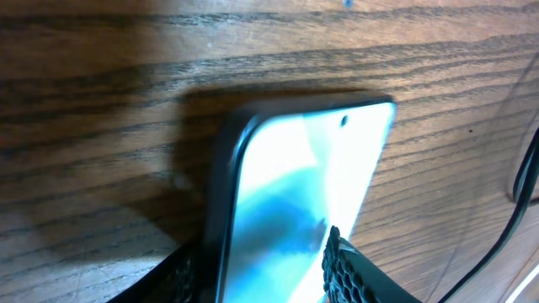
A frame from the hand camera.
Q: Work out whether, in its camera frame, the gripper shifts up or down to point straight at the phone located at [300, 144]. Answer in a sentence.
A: In image space, the end effector points at the phone located at [300, 144] after moving up.
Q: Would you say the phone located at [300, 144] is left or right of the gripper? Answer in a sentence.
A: To bring the tool in line with the phone located at [300, 144], nudge it right.
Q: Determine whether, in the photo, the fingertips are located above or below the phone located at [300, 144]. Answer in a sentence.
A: The fingertips appear below the phone located at [300, 144] in the photo.
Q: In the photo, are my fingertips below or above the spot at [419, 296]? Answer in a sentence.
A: In the photo, the fingertips are above the spot at [419, 296].
